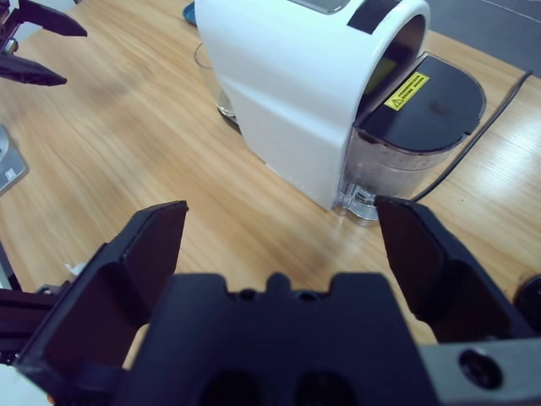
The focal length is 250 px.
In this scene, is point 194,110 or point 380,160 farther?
point 194,110

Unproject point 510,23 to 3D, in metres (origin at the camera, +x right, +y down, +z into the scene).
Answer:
(1.501, -1.235, 1.515)

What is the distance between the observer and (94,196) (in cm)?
40.2

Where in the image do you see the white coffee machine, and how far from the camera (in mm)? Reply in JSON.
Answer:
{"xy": [287, 85], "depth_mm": 217}

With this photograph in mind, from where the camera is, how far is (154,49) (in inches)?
21.07

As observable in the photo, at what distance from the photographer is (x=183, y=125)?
442 millimetres

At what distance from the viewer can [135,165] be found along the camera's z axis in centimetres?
41.8

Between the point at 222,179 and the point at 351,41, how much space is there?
267mm

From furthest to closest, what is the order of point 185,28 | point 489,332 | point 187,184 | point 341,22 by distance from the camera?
point 185,28 → point 187,184 → point 341,22 → point 489,332

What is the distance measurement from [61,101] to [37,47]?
269mm

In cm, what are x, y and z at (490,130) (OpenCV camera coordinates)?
(32.0, -12.7, 37.1)

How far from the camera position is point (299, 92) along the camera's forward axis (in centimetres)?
21.2

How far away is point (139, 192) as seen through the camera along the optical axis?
396 millimetres

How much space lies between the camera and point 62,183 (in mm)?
419

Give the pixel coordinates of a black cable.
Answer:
[469, 145]

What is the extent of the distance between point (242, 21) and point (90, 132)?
40.3cm

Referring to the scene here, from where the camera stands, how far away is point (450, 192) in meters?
0.34

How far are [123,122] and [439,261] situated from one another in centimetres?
54.1

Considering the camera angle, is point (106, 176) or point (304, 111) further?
point (106, 176)
